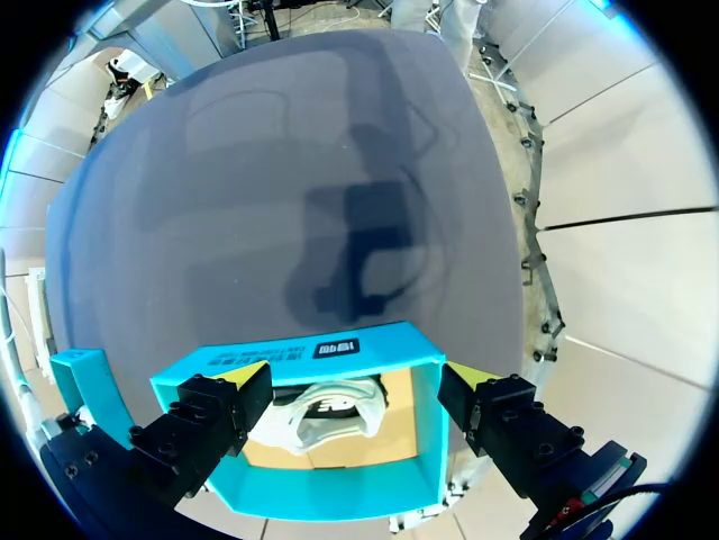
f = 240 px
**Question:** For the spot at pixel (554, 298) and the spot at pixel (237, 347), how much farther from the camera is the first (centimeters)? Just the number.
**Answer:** 83.8

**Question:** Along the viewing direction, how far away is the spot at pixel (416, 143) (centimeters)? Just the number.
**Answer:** 34.6

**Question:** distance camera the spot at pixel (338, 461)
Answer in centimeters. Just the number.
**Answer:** 35.8

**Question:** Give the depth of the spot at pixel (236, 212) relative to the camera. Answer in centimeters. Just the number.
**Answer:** 33.7

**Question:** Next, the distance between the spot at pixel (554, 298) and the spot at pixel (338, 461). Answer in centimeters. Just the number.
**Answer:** 157.7

